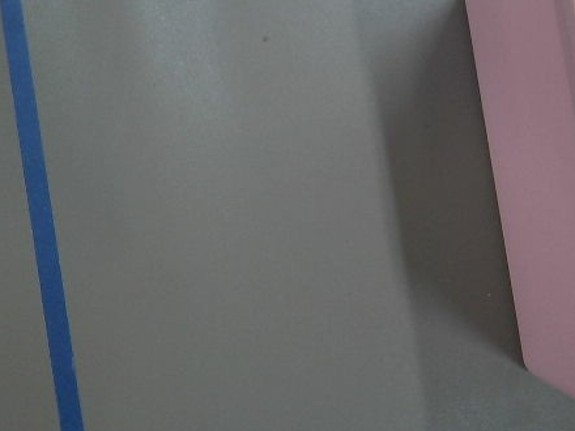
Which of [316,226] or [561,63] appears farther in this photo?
[316,226]

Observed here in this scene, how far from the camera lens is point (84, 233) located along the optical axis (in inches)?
11.61

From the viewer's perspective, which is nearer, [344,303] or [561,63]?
[561,63]

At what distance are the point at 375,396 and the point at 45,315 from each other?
166 millimetres

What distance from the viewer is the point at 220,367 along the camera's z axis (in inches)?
11.86

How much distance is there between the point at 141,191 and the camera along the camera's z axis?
300 mm

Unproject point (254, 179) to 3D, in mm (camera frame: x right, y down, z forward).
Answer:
(-17, -18, 309)

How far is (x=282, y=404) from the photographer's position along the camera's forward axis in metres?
0.305

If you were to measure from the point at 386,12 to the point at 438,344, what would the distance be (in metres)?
0.180

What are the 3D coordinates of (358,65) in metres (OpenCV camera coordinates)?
(0.038, -0.080, 0.321)

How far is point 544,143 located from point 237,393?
0.187m

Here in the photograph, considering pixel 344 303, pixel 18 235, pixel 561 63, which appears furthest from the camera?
pixel 344 303

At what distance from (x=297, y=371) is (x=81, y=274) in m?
0.115

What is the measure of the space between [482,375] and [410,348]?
0.043m

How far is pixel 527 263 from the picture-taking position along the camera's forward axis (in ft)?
0.993

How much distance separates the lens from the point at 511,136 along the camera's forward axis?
0.299m

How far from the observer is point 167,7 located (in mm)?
307

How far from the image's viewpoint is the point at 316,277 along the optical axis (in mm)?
311

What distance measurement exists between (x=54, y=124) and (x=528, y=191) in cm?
23.1

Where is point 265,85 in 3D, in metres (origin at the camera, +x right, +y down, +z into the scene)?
(-0.011, -0.067, 0.312)

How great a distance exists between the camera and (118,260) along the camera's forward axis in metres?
0.297

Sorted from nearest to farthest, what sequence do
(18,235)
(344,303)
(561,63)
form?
(561,63), (18,235), (344,303)

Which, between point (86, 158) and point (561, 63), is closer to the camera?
point (561, 63)
